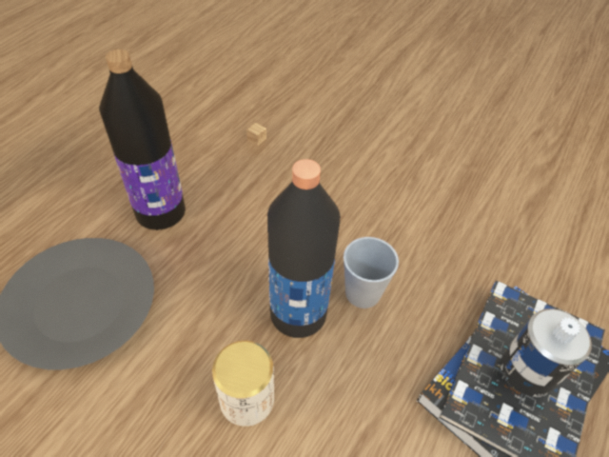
(1) What is the distance between the camera and the block @ <256, 133>? Give it in cm. Answer in a sentence.
Solution: The camera's distance to the block @ <256, 133> comes out to 101.5cm.
(2) If you measured from the camera, how much farther would the plate @ <74, 303> be than the book @ <504, 407>? Give it in cm. Answer in a sentence.
Solution: Relative to the camera, the plate @ <74, 303> is deeper than the book @ <504, 407> by 11.7cm.
(3) Give the depth of the point at <549, 28> relative to the camera. Give it in cm. Answer in a sentence.
Solution: The point at <549, 28> has a depth from the camera of 135.5cm.
(4) Which would the camera see as farther away: the bottle @ <141, 145> or the point at <132, 16>? Answer in a sentence.
Solution: Between the bottle @ <141, 145> and the point at <132, 16>, the one lying at greater depth is the point at <132, 16>.
(5) Please tell me whether the point at <413, 200> or the point at <520, 421> is farther from the camera. Answer in a sentence.
Solution: Between the point at <413, 200> and the point at <520, 421>, the more distant from the lens is the point at <413, 200>.
(6) distance from the book @ <504, 407> to the point at <159, 88>? Give it in cm. Answer in a sentence.
Solution: A string stretched from the book @ <504, 407> to the point at <159, 88> would measure 91.7cm.
